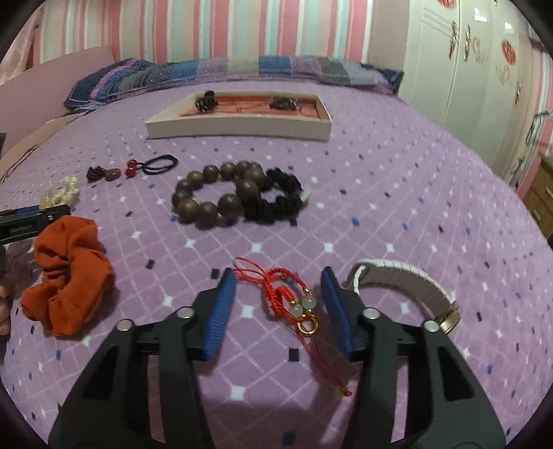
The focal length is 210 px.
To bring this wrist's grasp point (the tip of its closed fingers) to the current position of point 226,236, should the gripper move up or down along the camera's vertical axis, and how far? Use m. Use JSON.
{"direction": "up", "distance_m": 0.024}

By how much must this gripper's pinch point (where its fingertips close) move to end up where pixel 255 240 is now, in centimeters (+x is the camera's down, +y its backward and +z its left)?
(-2.1, -3.1, 1.7)

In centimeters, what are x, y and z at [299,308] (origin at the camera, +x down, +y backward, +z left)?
(4.8, -11.0, -1.3)

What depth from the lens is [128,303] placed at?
11.2 centimetres

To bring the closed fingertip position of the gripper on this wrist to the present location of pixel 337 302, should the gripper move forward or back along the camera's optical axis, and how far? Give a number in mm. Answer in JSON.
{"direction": "back", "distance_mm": 45}

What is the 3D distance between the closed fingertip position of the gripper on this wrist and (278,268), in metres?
0.007

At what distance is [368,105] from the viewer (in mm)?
610

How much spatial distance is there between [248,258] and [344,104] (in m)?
0.587

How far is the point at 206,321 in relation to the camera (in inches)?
2.71

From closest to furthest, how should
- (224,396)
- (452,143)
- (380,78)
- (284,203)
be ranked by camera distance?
(224,396)
(284,203)
(452,143)
(380,78)

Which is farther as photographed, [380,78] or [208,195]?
[380,78]

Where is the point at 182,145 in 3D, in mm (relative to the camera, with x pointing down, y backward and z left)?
(-119, -302, 148)

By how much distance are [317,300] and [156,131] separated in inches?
14.82

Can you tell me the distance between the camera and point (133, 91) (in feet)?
2.818

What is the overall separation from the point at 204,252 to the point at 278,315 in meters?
0.071

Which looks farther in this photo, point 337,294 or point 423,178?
point 423,178

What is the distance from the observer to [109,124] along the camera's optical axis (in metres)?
0.460

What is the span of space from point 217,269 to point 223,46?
1.799 m

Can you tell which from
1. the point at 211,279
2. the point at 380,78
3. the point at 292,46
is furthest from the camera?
the point at 292,46

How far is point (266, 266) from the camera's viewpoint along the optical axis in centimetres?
14.2

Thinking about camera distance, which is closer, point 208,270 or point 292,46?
point 208,270

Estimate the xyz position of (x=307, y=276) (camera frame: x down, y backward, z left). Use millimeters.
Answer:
(37, -137, -21)

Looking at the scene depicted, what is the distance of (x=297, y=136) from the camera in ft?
1.048

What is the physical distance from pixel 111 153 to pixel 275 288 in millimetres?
384

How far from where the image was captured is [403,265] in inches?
4.69

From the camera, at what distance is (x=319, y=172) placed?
0.809ft

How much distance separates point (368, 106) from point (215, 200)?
64.1 centimetres
